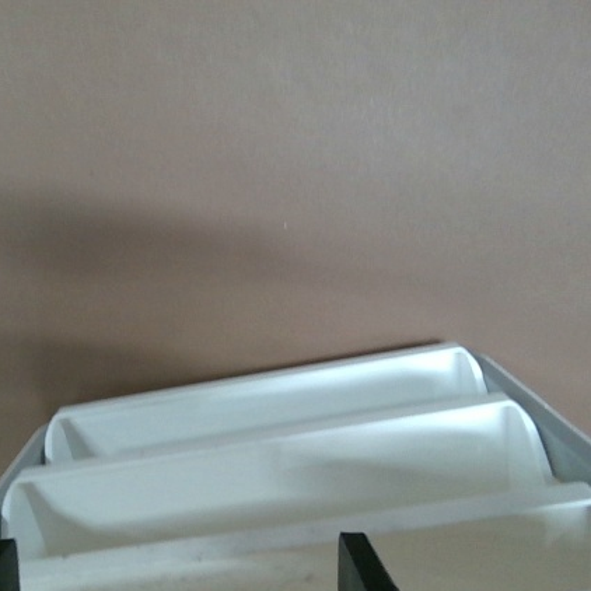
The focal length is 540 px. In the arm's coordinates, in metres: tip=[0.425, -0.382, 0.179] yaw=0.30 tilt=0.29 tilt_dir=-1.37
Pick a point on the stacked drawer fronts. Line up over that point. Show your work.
Stacked drawer fronts: at (297, 490)
Spot straight below the gripper: (206, 336)
Gap right in the image: about 0.047 m
Gap up in the image: about -0.045 m
Image right, in the arm's axes = (cos(yaw), sin(yaw)) = (cos(0.30), sin(0.30)) = (0.955, 0.296)
Image up, in the arm's axes = (-sin(yaw), cos(yaw)) = (-0.296, 0.955)
Move = gap right * image right + gap up * image up = 0.047 * (0.955, 0.296) + (-0.045) * (-0.296, 0.955) = (0.058, -0.029) m
New position = tip + move = (0.425, -0.382) + (0.058, -0.029) = (0.483, -0.411) m
Length of the move = sqrt(0.058^2 + (-0.029)^2) = 0.065 m
Lined up before the move (within 0.02 m)? 0.065 >= 0.02, so no
